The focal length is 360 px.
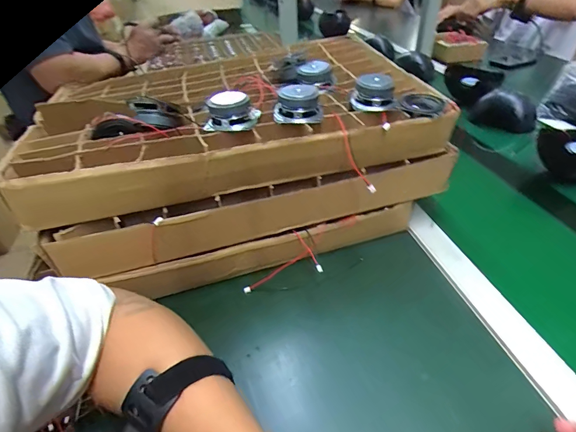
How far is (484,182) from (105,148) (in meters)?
0.41

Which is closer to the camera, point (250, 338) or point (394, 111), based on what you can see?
point (394, 111)

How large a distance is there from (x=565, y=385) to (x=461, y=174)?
11.35 inches

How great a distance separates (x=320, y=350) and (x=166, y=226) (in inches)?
9.88

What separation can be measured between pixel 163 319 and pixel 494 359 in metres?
0.41

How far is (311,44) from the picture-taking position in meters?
0.56

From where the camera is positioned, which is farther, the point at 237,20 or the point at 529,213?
the point at 237,20

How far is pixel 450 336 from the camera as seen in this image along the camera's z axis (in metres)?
0.45

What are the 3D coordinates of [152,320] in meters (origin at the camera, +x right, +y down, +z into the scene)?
(-0.112, 0.087, 0.302)

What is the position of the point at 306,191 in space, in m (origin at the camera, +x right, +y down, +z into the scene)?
(0.020, -0.027, 0.390)

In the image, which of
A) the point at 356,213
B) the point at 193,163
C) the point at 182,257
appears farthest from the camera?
the point at 356,213

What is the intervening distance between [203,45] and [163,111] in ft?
2.44

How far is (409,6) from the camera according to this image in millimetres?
1855

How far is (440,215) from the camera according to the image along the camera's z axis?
0.43 metres

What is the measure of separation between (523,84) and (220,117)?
1307 millimetres

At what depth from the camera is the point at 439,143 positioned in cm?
40.4

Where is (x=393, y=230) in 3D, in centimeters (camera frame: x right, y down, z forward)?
(14.0, 1.9, 46.3)

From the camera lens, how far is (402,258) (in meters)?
0.44

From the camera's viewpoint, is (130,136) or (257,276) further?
(257,276)

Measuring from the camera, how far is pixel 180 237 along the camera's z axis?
1.216 feet

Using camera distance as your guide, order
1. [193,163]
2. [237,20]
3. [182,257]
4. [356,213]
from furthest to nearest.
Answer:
[237,20], [356,213], [182,257], [193,163]

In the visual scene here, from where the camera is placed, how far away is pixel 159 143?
1.156 feet

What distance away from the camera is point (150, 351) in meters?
0.29
